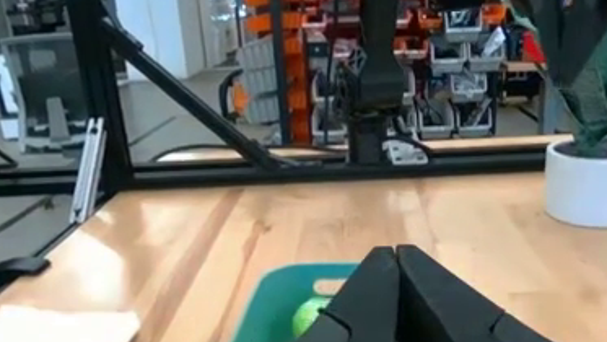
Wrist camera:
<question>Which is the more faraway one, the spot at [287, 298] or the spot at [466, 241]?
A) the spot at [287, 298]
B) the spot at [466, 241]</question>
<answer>B</answer>
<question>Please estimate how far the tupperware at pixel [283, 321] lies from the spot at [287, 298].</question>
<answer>16 mm</answer>
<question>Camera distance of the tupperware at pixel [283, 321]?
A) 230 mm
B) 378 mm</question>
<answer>B</answer>
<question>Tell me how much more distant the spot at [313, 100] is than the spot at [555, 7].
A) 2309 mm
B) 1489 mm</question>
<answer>A</answer>
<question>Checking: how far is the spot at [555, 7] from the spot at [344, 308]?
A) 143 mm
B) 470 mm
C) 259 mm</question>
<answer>C</answer>
